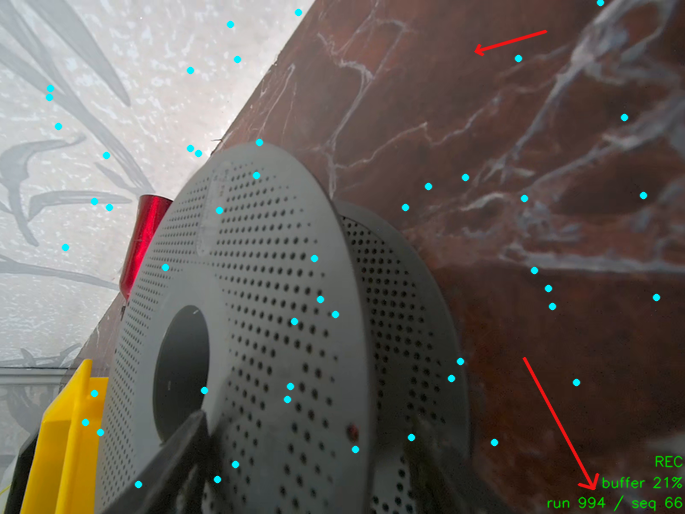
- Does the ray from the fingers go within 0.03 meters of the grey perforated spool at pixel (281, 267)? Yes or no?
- No.
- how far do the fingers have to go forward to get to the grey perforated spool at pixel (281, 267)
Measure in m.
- 0.019 meters.
